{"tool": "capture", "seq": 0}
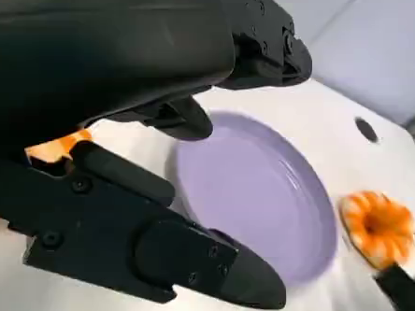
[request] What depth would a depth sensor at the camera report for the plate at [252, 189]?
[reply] 38.2cm
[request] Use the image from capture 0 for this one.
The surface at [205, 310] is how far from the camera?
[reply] 29.4cm
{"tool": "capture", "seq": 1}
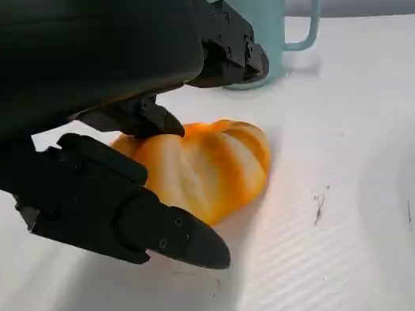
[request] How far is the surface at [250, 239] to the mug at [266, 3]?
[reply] 17.2cm
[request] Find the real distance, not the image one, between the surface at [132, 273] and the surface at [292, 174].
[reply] 11.1cm
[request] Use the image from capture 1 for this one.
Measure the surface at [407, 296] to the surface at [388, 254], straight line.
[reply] 2.0cm
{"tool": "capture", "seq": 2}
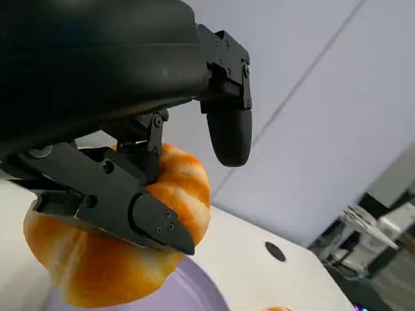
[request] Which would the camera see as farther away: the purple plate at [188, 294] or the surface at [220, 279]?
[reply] The surface at [220, 279]
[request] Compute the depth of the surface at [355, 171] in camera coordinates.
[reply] 68.1cm
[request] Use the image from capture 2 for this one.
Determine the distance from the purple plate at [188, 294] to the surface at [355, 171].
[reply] 57.3cm
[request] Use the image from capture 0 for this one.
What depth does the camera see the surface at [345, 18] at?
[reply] 59.6cm
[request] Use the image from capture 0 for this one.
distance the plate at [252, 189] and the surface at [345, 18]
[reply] 38.4cm
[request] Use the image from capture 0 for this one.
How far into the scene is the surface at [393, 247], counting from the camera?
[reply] 43.6cm
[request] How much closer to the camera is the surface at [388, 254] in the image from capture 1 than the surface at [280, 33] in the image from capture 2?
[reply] 32.2cm
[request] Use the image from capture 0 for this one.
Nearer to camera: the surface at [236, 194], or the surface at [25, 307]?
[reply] The surface at [25, 307]
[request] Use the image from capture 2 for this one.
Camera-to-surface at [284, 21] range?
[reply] 46.1cm
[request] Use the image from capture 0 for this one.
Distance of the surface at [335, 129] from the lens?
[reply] 59.3cm
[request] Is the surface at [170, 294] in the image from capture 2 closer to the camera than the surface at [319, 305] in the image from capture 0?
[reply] Yes
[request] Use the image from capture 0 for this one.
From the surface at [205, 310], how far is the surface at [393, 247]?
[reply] 27.3cm
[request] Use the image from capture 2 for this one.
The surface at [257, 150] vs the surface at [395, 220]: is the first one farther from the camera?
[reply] No
